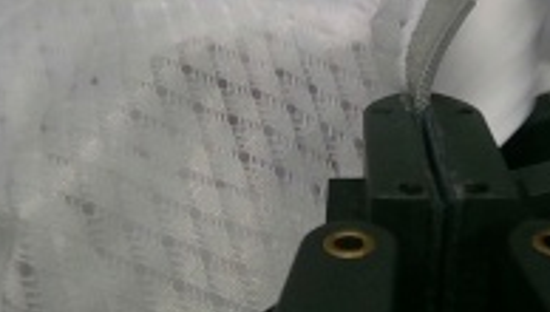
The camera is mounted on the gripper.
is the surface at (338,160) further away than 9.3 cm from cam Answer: Yes.
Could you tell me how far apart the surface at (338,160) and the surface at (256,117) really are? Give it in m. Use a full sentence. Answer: The real-world distance between the surface at (338,160) and the surface at (256,117) is approximately 0.021 m.
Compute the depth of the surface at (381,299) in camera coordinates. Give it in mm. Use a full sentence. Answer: The distance from the camera to the surface at (381,299) is 62 mm.
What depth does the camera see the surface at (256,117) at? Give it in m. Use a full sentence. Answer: The surface at (256,117) is at a depth of 0.144 m.
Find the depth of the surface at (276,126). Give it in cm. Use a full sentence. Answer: The camera is separated from the surface at (276,126) by 14.4 cm.
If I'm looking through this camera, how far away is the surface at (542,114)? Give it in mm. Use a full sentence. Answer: Measured from the camera, the surface at (542,114) is 143 mm away.
